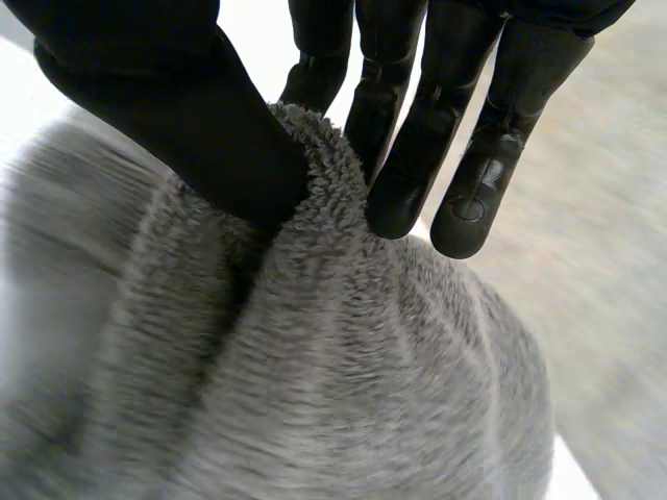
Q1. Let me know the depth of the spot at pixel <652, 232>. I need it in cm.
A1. The spot at pixel <652, 232> sits about 54.1 cm away.

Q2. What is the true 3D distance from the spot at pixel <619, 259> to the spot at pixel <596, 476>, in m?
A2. Straight line: 0.280 m.

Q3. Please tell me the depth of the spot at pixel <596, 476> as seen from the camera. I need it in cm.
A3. 50.6 cm.

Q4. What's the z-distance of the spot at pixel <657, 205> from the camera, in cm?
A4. 54.6 cm.

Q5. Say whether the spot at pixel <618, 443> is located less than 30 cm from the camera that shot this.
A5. no

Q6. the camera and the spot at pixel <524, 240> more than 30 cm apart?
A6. yes

